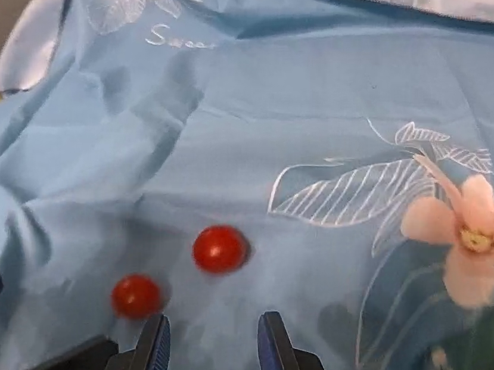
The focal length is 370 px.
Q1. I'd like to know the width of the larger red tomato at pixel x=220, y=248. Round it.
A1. 0.03 m

